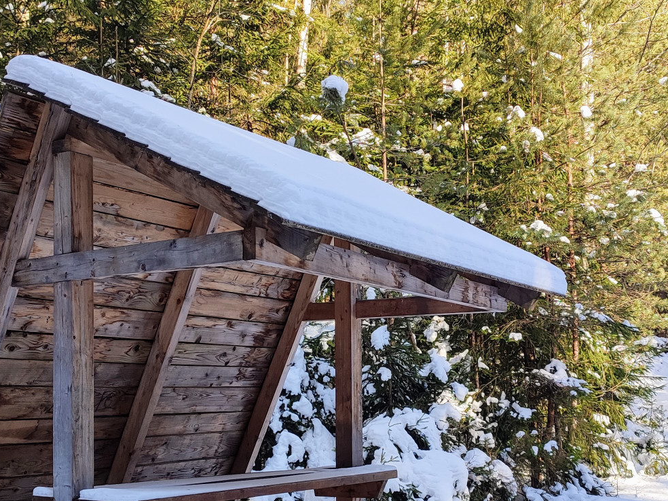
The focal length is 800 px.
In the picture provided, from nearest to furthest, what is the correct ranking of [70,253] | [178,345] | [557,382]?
[70,253]
[178,345]
[557,382]

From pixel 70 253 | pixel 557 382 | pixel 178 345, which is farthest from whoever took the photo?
pixel 557 382

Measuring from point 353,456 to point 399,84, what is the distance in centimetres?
547

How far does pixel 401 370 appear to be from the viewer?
29.6 feet

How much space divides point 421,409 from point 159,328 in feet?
15.5

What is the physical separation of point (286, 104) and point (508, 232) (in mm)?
2943

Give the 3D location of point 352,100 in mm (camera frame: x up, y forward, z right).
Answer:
(1671, 9346, 233)

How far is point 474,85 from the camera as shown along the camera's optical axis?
10350 millimetres

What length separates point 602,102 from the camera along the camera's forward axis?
10.0 metres

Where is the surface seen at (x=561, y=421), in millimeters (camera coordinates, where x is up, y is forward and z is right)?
(-2211, 10038, 2945)

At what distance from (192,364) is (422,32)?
6.12 metres

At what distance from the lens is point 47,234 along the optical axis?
174 inches

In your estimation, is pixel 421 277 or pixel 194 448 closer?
pixel 421 277

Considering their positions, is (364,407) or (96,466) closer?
(96,466)

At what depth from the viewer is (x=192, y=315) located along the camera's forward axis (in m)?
5.19

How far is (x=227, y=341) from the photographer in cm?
555

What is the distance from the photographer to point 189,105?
9.19m

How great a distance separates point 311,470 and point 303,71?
715 cm

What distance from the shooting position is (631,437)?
1094 cm

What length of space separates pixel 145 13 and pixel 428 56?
3691 millimetres

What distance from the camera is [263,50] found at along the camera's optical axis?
977 centimetres

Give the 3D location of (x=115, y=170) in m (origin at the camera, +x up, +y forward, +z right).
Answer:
(0.41, 4.51, -1.16)

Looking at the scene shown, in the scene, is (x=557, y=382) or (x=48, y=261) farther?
(x=557, y=382)
